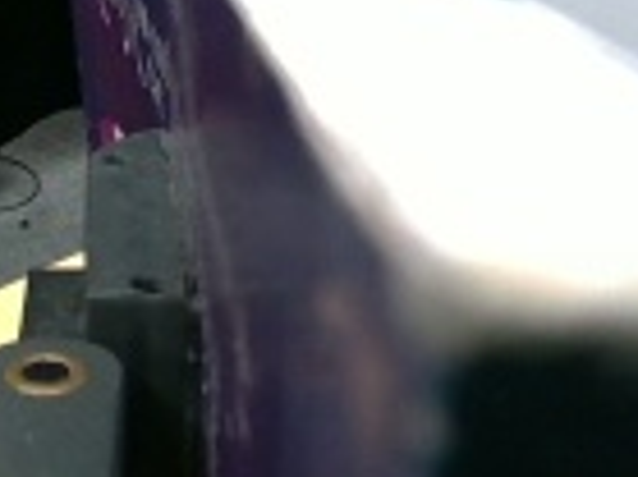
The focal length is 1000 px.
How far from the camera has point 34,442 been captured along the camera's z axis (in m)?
0.069

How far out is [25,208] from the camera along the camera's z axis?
1.764m

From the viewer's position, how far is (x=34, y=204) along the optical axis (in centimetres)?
177.6

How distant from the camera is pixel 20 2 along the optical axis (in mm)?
1557

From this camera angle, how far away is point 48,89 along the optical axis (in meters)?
1.699
